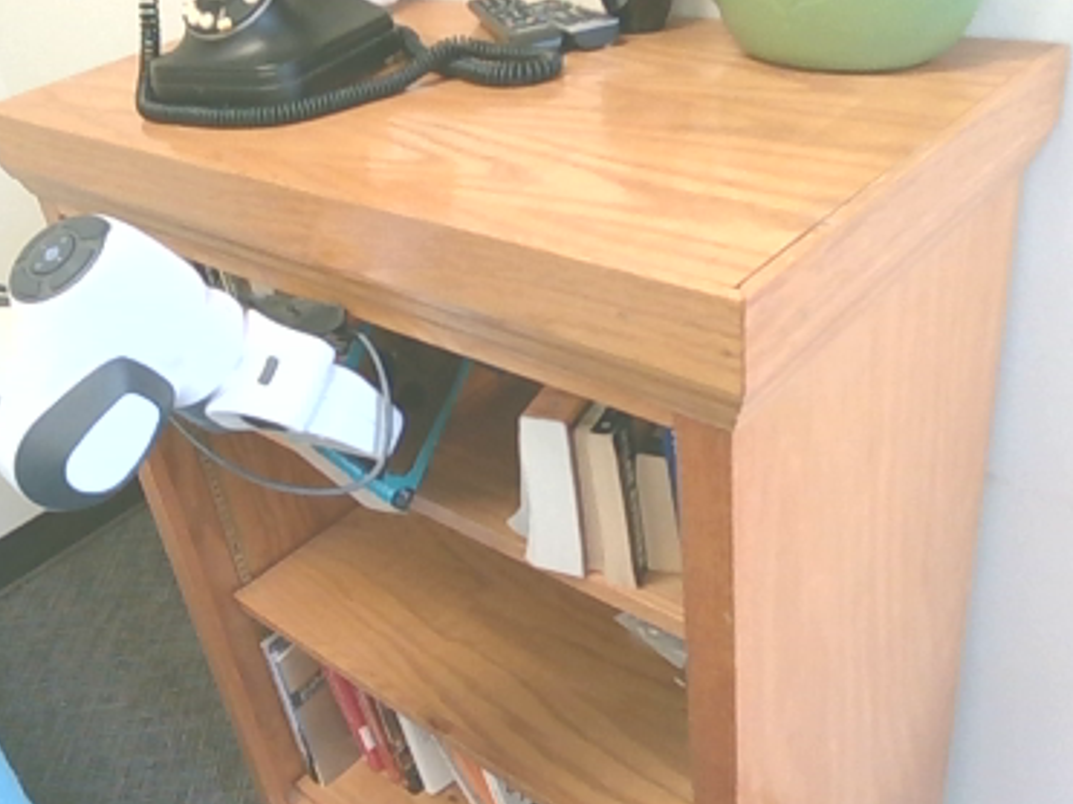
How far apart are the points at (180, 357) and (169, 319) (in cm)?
2.9
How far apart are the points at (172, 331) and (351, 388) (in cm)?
12.9
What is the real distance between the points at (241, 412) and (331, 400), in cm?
6.0
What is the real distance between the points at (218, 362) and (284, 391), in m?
0.047
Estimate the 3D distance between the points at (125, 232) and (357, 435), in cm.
20.2
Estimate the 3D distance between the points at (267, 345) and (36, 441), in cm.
16.4
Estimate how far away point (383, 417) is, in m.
0.780
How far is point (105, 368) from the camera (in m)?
0.669
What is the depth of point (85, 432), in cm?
66.3
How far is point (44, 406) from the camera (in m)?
0.663
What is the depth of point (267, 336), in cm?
75.6
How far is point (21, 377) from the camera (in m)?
0.666
